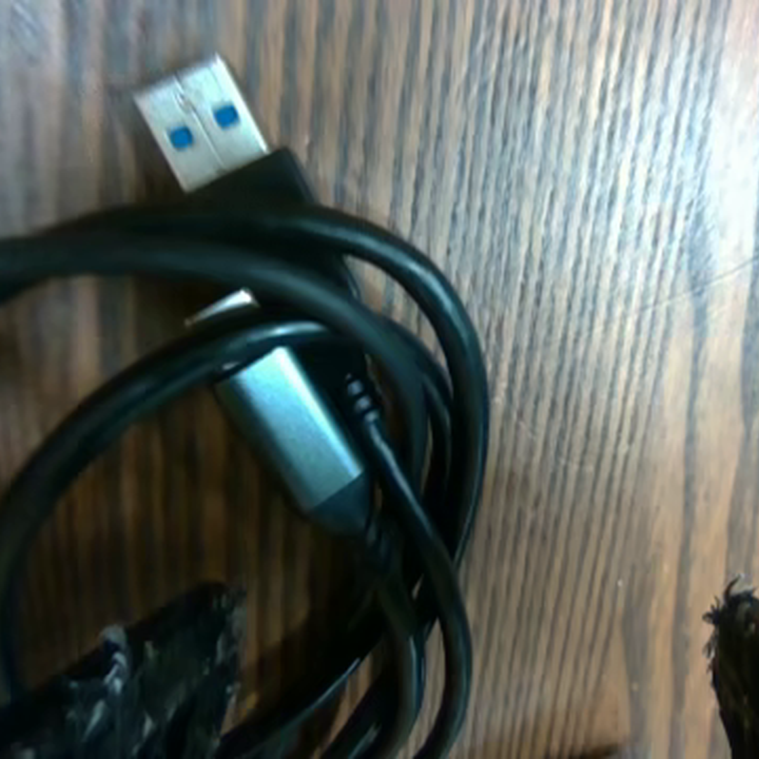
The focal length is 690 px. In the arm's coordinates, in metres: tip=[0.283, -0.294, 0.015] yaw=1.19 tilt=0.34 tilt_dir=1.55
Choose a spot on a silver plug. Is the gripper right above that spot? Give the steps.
Silver plug: at (298, 439)
Going straight down, the gripper lands at: (457, 579)
Error right in the image ~ -0.021 m
Error up in the image ~ 0.028 m
Image right, in the arm's axes = (cos(yaw), sin(yaw)) = (cos(1.19), sin(1.19)) = (0.372, 0.928)
Image up, in the arm's axes = (-sin(yaw), cos(yaw)) = (-0.928, 0.372)
Move = error right * image right + error up * image up = -0.021 * (0.372, 0.928) + 0.028 * (-0.928, 0.372) = (-0.034, -0.009) m
Goal = tip + move = (0.283, -0.294) + (-0.034, -0.009) = (0.249, -0.303) m
Length of the move = sqrt((-0.034)**2 + (-0.009)**2) = 0.035 m
Lined up (within 0.02 m)? 0.035 >= 0.02, so no
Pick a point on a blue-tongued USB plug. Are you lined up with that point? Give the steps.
Blue-tongued USB plug: at (203, 127)
Going straight down, the gripper lands at: (457, 579)
Error right in the image ~ -0.029 m
Error up in the image ~ 0.065 m
Image right, in the arm's axes = (cos(yaw), sin(yaw)) = (cos(1.19), sin(1.19)) = (0.372, 0.928)
Image up, in the arm's axes = (-sin(yaw), cos(yaw)) = (-0.928, 0.372)
Move = error right * image right + error up * image up = -0.029 * (0.372, 0.928) + 0.065 * (-0.928, 0.372) = (-0.071, -0.003) m
Goal = tip + move = (0.283, -0.294) + (-0.071, -0.003) = (0.212, -0.297) m
Length of the move = sqrt((-0.071)**2 + (-0.003)**2) = 0.071 m
Lined up (within 0.02 m)? 0.071 >= 0.02, so no
